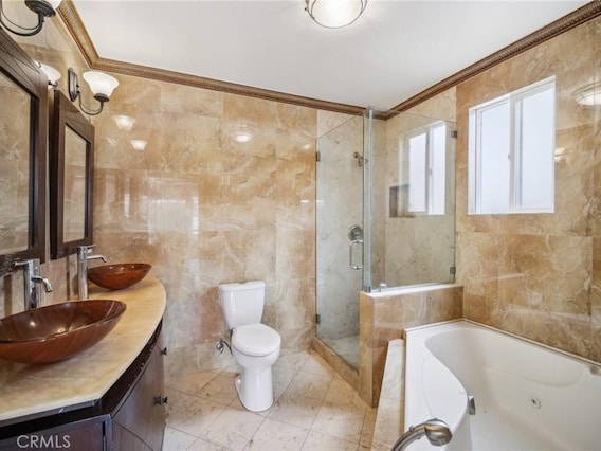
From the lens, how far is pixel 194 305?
2.31m

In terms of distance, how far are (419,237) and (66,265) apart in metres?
2.65

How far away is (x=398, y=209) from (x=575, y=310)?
142cm

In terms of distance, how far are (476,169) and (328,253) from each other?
4.74 feet

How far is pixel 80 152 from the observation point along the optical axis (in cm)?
169

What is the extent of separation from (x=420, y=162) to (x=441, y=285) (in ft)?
3.69

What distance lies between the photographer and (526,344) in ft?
5.75

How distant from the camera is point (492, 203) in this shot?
2096mm

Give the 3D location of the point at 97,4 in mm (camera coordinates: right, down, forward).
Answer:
(-1105, -1201, 1479)

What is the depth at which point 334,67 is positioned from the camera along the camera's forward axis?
2122mm

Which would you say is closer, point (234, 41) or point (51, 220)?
point (51, 220)

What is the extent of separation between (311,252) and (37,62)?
2.23 metres

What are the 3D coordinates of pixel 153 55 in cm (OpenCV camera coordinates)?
(-105, -122, 195)

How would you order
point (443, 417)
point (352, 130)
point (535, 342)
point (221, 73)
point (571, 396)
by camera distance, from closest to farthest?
point (443, 417) → point (571, 396) → point (535, 342) → point (221, 73) → point (352, 130)

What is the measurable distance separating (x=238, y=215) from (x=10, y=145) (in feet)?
5.06

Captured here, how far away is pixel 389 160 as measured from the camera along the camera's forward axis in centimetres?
274

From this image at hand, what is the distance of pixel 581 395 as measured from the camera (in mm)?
1454

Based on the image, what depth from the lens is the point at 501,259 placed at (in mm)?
1952

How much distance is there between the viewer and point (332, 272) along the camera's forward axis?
280 centimetres

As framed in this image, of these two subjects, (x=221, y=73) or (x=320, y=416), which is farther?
(x=221, y=73)

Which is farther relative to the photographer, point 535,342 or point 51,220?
point 535,342

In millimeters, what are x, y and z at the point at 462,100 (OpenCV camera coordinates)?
(1297, -1004, 2223)

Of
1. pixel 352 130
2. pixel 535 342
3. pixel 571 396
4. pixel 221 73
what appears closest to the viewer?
pixel 571 396
